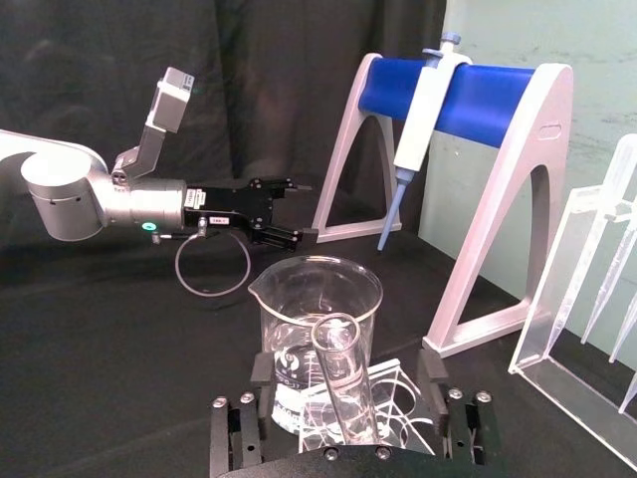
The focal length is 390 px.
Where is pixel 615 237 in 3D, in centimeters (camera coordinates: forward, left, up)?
(64.4, -49.5, 0.4)

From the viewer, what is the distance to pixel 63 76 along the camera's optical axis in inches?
26.45

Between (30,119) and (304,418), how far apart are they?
28.41 inches

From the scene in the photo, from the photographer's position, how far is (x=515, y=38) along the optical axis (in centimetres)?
73.9

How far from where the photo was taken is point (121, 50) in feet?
2.252

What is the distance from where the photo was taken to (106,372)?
1.186 ft

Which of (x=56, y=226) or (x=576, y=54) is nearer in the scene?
(x=56, y=226)

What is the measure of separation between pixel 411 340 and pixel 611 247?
1.497 feet

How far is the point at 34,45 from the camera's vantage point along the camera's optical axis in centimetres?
64.0

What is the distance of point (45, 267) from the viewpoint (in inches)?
20.19

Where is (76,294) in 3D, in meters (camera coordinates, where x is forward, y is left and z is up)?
(0.465, 0.289, -0.065)

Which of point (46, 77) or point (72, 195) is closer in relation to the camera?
point (72, 195)

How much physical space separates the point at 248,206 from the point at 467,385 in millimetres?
290

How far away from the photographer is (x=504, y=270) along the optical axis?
869 mm

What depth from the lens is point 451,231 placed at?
98.9 cm

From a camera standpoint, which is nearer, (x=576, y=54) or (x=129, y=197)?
(x=129, y=197)

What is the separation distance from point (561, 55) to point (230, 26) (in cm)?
60.0

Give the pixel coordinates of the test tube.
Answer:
(344,384)
